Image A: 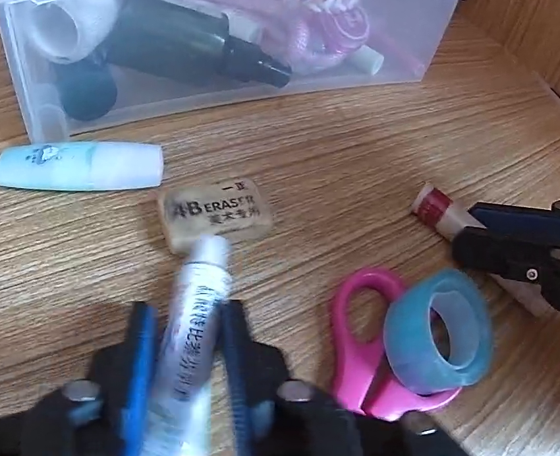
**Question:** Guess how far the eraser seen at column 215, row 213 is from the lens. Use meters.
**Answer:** 0.145 m

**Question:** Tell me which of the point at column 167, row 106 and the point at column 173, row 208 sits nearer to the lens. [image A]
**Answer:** the point at column 173, row 208

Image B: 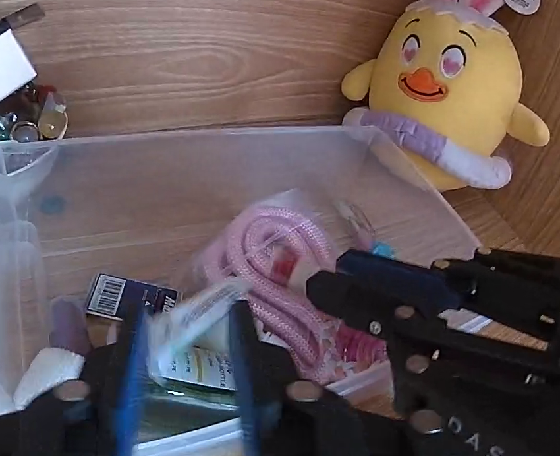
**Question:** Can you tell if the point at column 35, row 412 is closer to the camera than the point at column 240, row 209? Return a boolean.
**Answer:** true

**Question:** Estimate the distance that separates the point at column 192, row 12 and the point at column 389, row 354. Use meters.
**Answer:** 0.278 m

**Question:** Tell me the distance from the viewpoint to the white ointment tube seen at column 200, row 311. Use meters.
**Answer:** 0.168 m

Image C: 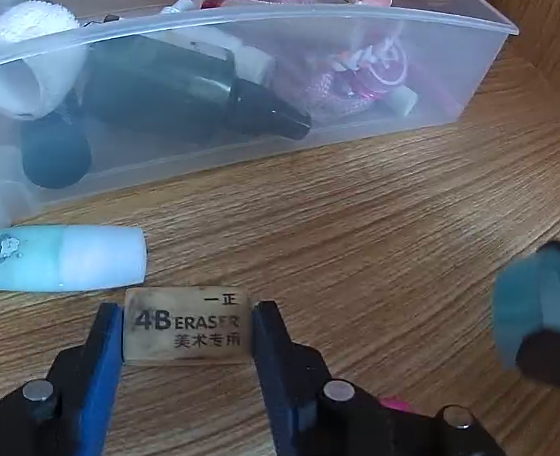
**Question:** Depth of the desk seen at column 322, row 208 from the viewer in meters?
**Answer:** 0.169 m

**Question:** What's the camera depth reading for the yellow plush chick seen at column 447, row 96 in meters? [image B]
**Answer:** 0.309 m

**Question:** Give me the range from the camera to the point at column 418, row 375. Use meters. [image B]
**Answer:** 0.107 m

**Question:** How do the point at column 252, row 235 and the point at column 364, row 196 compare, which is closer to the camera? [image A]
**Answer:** the point at column 252, row 235

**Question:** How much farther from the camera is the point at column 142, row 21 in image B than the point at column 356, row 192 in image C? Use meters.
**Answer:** 0.086 m

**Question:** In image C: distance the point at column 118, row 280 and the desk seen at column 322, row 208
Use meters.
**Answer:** 0.087 m

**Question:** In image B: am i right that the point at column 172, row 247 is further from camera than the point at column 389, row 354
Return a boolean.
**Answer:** true

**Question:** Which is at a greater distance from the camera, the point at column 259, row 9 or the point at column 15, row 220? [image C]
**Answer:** the point at column 15, row 220

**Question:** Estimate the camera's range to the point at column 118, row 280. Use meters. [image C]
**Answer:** 0.124 m

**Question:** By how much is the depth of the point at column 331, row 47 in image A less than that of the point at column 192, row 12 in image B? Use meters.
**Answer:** 0.079 m

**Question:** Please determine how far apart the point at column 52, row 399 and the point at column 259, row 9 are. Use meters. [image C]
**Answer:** 0.114 m

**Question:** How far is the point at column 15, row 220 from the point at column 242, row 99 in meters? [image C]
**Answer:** 0.097 m

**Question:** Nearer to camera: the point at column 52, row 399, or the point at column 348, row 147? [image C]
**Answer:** the point at column 52, row 399

